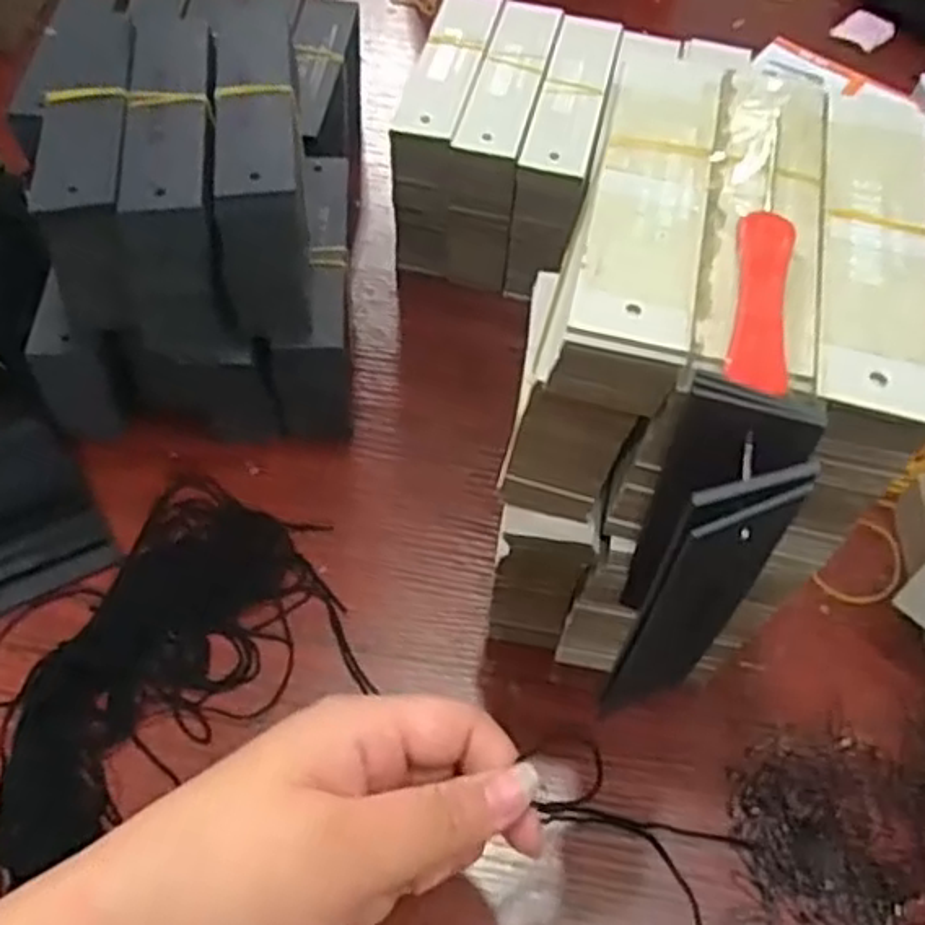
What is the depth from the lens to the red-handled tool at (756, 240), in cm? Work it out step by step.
Edges: (778, 116), (765, 393)
True size parallel to the image plane ≈ 7.6 cm
Size in the image = √((778 - 765)² + (393 - 116)²) = 277 px
Focal length ≈ 940 px
Distance = focal length × true size / size in the image = 940 × 7.6 / 277 = 25.8 cm
